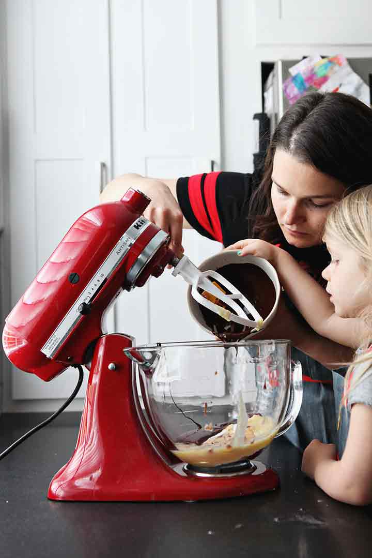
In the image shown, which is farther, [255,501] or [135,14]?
[135,14]

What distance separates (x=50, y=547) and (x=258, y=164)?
79.6 inches

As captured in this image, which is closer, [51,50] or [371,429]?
[371,429]

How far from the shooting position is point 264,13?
2574mm

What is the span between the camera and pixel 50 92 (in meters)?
2.60

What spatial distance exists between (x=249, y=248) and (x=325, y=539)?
0.49 meters

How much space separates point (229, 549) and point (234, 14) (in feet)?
8.09

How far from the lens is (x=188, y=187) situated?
1485 millimetres

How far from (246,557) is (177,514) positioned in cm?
14

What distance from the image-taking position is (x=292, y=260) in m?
1.05

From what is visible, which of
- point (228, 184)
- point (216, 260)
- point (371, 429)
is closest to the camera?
point (371, 429)

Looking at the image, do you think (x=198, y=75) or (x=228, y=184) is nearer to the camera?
(x=228, y=184)

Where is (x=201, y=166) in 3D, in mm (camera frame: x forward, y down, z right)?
(2600, -466, 65)

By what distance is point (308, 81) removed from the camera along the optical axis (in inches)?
99.3

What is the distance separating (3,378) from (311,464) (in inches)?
80.5

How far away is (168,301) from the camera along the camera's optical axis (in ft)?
8.55

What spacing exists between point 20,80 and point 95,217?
205cm

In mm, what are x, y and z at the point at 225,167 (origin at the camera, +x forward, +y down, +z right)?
(2631, -470, 164)

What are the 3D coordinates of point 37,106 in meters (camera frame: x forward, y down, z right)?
(2.61, -0.72, -0.62)

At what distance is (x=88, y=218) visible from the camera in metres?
0.79

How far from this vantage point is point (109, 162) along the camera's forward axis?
2.60 metres

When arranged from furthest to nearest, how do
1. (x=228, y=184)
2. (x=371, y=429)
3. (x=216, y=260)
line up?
1. (x=228, y=184)
2. (x=216, y=260)
3. (x=371, y=429)

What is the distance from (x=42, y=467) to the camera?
2.81ft
